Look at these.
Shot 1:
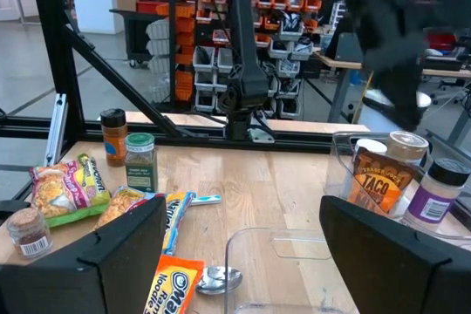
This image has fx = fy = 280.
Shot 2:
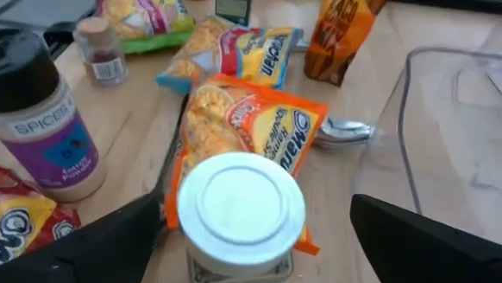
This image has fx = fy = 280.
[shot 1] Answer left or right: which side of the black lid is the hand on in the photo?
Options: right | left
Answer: left
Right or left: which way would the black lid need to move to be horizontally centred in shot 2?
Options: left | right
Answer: right
